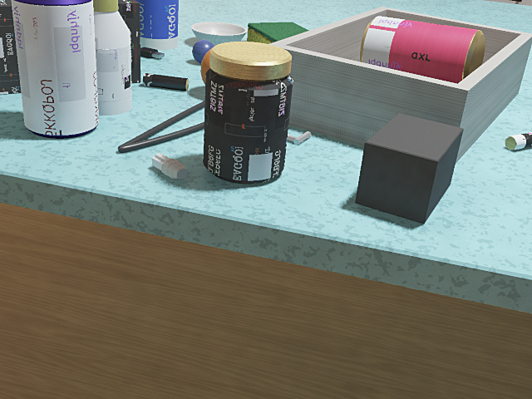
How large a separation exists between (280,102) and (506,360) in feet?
3.574

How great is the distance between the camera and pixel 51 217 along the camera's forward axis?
1738mm

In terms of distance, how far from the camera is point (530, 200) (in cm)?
52.8

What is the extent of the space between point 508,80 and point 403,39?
0.130 m

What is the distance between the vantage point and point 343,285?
155.6cm

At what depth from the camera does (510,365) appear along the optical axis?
1343 mm

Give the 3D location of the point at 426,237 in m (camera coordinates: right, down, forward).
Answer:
(0.117, 0.028, 0.460)

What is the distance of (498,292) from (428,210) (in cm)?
7.9

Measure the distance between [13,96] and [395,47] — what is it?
40.5 cm

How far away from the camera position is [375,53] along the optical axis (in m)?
0.693

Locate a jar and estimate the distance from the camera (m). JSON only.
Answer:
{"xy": [247, 111], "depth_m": 0.479}

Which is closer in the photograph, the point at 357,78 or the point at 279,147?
the point at 279,147

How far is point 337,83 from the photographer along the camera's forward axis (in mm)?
596

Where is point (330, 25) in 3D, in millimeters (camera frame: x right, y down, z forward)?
(74, -199, 723)

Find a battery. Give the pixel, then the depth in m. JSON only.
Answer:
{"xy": [165, 81], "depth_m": 0.703}

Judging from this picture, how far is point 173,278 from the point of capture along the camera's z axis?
5.017 ft

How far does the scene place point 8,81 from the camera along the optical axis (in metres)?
0.651

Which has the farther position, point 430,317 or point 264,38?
point 430,317

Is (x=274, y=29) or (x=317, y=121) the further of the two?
(x=274, y=29)
